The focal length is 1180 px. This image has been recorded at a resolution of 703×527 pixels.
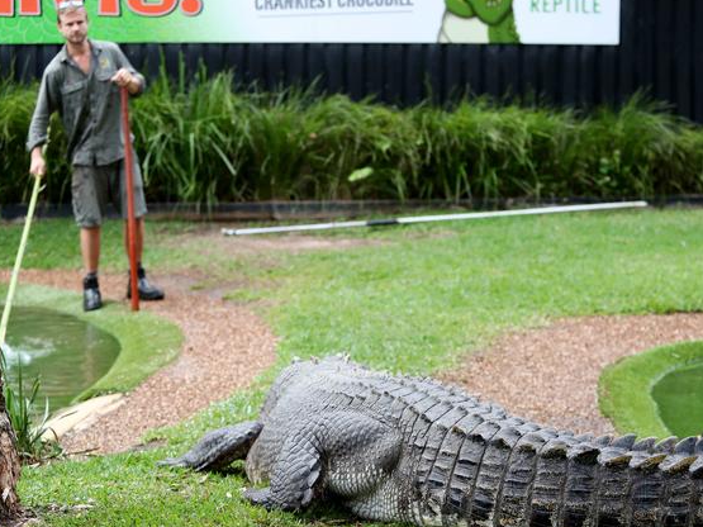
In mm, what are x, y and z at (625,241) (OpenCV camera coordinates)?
(2086, -169, 9021)

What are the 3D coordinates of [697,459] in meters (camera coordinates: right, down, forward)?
(0.92, 0.52, 3.16)

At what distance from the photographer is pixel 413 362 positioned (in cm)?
558

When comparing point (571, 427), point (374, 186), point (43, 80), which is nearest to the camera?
point (571, 427)

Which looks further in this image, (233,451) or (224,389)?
(224,389)

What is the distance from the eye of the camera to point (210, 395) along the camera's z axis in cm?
544

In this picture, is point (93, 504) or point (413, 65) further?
point (413, 65)

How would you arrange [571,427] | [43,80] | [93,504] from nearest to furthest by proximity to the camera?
1. [93,504]
2. [571,427]
3. [43,80]

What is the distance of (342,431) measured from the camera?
3660 mm

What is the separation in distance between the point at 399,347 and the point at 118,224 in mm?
4965

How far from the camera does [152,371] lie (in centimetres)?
593

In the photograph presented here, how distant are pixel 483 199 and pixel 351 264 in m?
2.87

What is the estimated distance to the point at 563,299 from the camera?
6948mm

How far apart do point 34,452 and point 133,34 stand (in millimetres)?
7657

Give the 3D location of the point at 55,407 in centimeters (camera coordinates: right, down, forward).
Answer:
(-141, 68, 564)

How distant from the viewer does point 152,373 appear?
591 centimetres

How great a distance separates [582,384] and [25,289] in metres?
4.27

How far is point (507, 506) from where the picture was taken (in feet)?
10.9

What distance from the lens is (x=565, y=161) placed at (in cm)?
1110

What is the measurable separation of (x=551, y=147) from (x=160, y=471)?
25.1 feet

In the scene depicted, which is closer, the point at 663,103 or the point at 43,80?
the point at 43,80

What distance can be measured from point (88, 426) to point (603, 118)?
25.2ft

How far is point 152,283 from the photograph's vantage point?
818 centimetres
